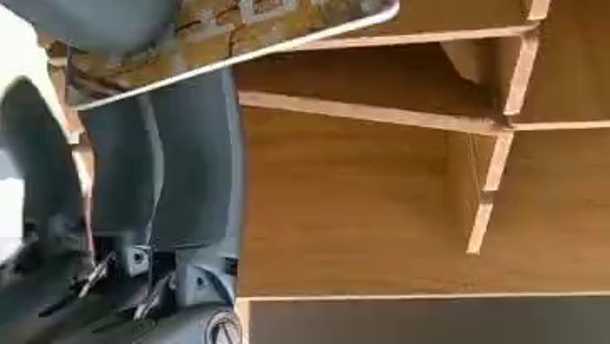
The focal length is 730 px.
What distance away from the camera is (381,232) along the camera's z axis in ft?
0.72

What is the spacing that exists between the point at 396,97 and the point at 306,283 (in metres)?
0.07

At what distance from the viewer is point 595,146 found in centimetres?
23.6

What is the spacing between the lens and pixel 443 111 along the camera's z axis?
0.18 m

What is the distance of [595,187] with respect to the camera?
0.23m

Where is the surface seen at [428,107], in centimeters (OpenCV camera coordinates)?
(2.8, -1.5, 17.7)

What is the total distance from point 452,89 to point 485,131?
1.4cm

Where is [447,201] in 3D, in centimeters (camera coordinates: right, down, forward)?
(4.1, 0.9, 22.6)

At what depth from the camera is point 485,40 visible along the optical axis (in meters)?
0.19

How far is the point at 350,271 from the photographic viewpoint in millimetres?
216

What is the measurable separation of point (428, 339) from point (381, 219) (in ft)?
0.33

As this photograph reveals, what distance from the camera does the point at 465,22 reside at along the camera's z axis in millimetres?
160

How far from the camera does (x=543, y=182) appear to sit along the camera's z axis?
0.757ft

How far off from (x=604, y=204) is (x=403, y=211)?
2.27 inches

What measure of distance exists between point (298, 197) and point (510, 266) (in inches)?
2.50

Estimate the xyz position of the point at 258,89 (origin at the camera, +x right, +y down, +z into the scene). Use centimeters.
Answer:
(-1.1, -1.9, 16.4)

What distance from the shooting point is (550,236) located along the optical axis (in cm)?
22.5
